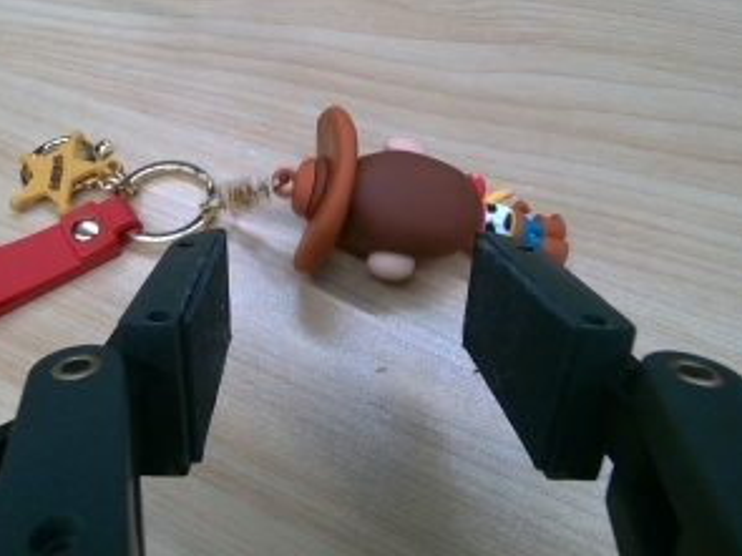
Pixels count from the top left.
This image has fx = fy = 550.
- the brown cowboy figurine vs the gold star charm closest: The brown cowboy figurine.
